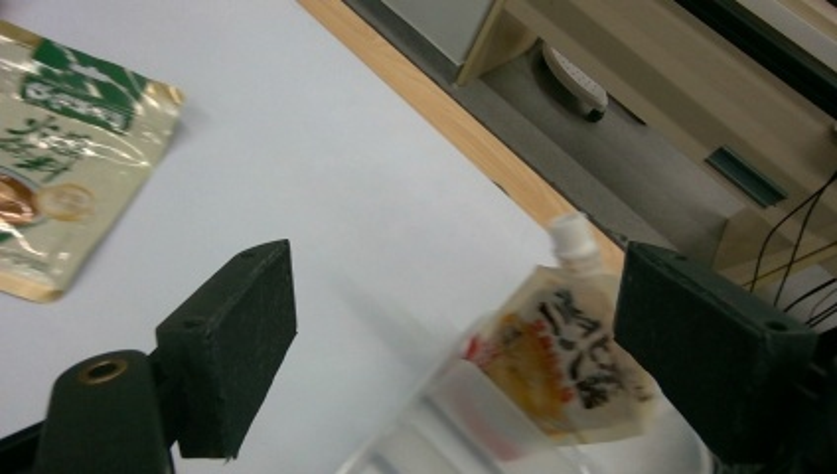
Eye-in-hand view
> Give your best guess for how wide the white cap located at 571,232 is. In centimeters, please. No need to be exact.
Approx. 2 cm
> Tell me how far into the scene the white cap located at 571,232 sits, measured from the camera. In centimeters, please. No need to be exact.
Approx. 19 cm
